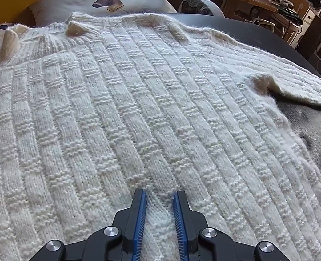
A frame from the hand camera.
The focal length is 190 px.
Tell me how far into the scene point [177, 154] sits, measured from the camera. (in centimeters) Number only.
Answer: 14.0
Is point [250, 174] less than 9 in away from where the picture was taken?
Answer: Yes
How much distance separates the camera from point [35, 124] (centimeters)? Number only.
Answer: 12.8
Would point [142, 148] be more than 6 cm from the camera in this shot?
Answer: Yes
